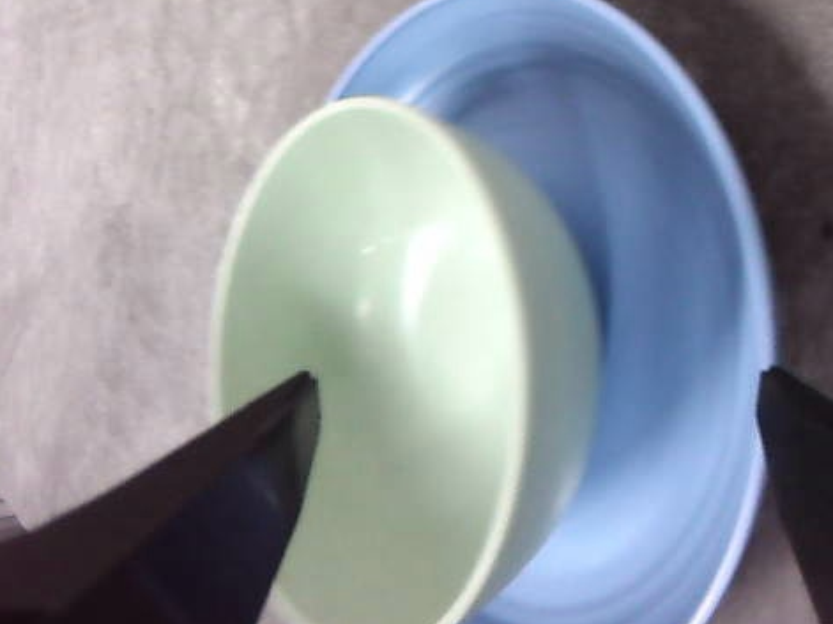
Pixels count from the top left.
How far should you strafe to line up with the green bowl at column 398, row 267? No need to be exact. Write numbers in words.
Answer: Left by five centimetres.
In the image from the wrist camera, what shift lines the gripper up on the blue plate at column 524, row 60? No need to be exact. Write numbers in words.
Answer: Left by zero centimetres, up by three centimetres.
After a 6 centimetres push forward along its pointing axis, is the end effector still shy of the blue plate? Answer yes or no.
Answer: Yes.
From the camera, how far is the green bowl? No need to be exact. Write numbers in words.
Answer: Twenty-six centimetres.
